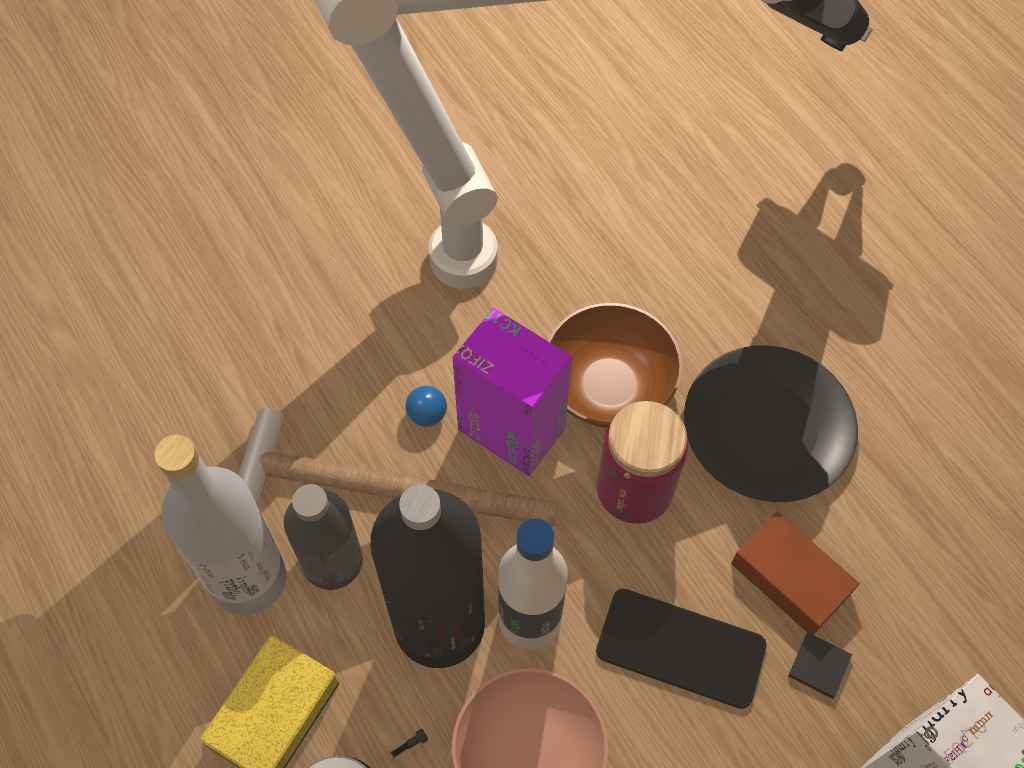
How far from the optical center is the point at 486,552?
121.9 cm

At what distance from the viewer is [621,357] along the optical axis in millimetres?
1314

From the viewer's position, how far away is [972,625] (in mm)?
1188

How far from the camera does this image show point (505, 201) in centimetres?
141.0

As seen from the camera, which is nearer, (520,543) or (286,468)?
(520,543)

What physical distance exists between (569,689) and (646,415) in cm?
26.2

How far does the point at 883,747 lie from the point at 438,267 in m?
0.65

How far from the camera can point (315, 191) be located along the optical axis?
141.5cm

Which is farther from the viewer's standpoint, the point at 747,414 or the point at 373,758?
the point at 747,414

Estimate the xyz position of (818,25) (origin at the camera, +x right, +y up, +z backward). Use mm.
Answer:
(288, 337, -1161)

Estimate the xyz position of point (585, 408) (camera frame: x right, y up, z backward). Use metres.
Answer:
(0.076, -0.025, -1.283)

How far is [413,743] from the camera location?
1126 millimetres

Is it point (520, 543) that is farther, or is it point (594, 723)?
point (594, 723)

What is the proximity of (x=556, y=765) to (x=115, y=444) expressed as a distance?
55.1 centimetres

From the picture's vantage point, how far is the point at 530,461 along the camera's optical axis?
1.22 meters

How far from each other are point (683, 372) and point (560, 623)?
1.016 feet

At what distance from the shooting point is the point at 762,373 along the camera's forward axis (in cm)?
130.2
